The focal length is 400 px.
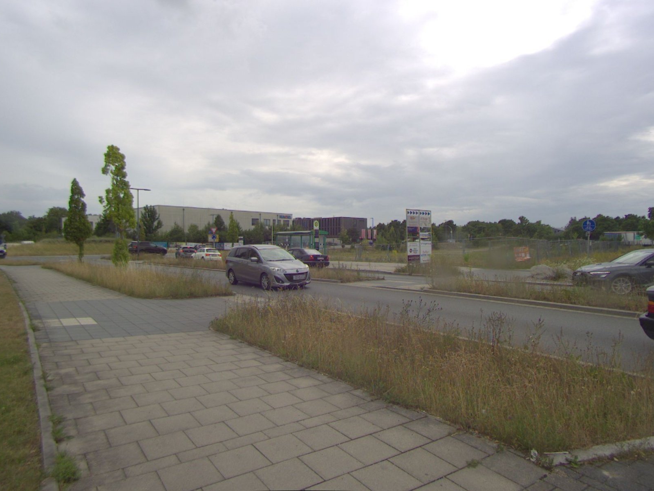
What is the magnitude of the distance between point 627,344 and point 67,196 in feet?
99.1

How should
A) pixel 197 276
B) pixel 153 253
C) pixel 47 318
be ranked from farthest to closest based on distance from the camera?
pixel 153 253 > pixel 197 276 > pixel 47 318

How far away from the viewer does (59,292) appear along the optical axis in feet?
39.4

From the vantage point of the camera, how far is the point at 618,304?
20.3ft

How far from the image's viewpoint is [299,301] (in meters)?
9.17

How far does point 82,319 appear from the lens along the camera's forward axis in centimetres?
775

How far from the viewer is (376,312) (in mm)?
7969

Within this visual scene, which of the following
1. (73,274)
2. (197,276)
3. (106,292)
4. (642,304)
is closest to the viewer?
(642,304)

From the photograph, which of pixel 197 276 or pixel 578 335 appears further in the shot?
pixel 197 276

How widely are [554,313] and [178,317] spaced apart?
8091mm

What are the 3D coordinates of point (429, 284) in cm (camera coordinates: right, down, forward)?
(330, 120, 1324)

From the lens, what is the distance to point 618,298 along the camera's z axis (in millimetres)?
6101

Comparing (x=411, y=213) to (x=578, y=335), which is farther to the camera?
(x=411, y=213)

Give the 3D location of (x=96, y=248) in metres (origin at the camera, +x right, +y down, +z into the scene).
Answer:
(-28.69, 0.31, 48.56)

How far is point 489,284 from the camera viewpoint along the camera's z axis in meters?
12.0

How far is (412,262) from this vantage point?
2317 cm

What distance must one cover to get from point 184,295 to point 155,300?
126 cm

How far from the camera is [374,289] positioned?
1318 cm

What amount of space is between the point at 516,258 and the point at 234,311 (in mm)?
23551

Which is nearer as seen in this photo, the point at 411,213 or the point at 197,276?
the point at 197,276

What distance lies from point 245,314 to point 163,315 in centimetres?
238

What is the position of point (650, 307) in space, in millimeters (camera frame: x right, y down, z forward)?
(4437, 824, 5764)

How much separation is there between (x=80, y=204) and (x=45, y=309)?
21514mm
